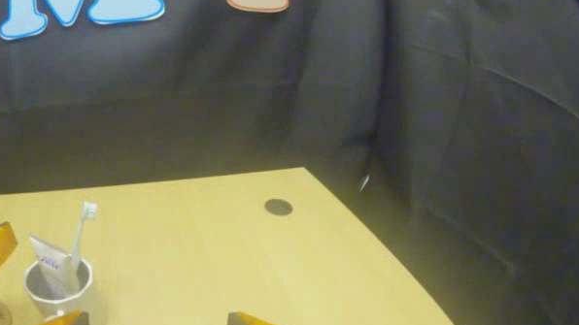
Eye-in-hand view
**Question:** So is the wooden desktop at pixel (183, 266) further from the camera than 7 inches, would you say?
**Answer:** yes

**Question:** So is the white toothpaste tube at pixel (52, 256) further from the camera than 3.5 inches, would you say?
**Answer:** yes

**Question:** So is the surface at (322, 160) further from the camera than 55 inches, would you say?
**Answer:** no

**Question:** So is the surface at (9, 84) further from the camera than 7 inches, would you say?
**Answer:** yes

